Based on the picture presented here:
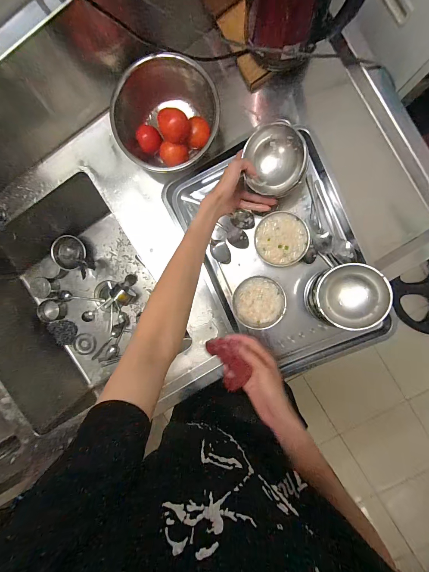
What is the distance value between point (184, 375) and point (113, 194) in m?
0.477

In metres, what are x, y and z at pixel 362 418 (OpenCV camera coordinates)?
(0.994, 0.885, 1.738)

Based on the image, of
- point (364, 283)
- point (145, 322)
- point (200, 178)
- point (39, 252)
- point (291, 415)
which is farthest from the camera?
point (39, 252)

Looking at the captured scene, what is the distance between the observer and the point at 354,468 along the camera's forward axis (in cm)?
149.3

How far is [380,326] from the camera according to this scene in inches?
21.53

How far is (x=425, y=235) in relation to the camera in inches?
22.97

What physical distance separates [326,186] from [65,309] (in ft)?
3.088

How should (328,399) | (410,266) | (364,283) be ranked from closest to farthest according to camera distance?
1. (364,283)
2. (410,266)
3. (328,399)

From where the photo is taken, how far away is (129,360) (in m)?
0.311

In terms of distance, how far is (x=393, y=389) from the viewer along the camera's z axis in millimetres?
1576

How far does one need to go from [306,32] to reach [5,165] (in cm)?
73.7

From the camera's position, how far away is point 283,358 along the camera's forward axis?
22.85 inches

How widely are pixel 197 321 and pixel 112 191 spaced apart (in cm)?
37.5

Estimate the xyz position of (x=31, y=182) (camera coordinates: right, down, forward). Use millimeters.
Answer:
(-497, -280, 704)

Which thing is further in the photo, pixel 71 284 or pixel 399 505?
pixel 399 505

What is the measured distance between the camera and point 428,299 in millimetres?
1348

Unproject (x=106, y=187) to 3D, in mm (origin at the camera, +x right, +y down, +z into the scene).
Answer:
(-260, -236, 622)

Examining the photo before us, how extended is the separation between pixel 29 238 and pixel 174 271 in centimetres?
85.9

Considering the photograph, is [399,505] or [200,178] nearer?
[200,178]

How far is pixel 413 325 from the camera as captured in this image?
1404mm

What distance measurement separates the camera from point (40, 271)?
0.922 m

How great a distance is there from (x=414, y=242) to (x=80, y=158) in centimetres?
81.4

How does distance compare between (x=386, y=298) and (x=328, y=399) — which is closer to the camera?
(x=386, y=298)
